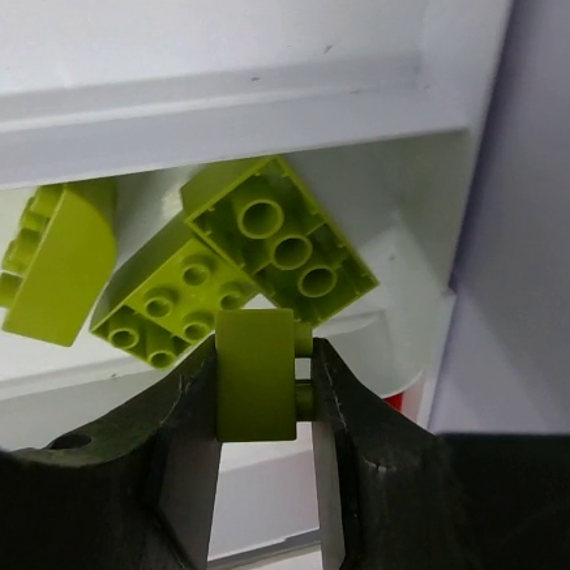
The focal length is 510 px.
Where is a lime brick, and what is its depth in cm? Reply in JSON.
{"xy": [255, 363], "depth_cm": 12.8}
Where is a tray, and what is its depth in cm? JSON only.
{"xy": [158, 102], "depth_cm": 14.1}
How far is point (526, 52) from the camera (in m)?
0.12
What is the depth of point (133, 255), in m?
0.17
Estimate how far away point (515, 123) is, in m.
0.12
